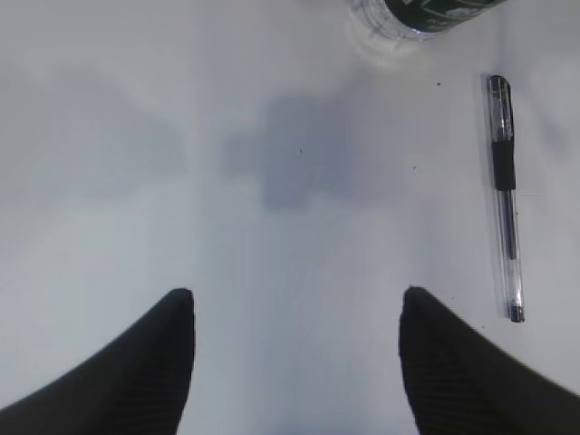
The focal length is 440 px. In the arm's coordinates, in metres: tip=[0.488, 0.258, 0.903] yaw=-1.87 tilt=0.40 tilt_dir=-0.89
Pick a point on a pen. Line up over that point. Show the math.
Pen: at (505, 190)
Going straight down, the gripper lands at: (241, 250)
Offset right in the image ≈ 0.160 m
Offset up in the image ≈ 0.035 m
Image right, in the arm's axes = (cos(yaw), sin(yaw)) = (cos(-1.87), sin(-1.87)) = (-0.295, -0.956)
Image up, in the arm's axes = (-sin(yaw), cos(yaw)) = (0.956, -0.295)
Move = offset right · image right + offset up · image up = 0.160 · (-0.295, -0.956) + 0.035 · (0.956, -0.295) = (-0.014, -0.163) m
Target = tip + move = (0.488, 0.258) + (-0.014, -0.163) = (0.474, 0.095) m
Distance to move = √((-0.014)² + (-0.163)²) = 0.164 m
Already lined up (within 0.02 m)? 0.164 ≥ 0.02, so no
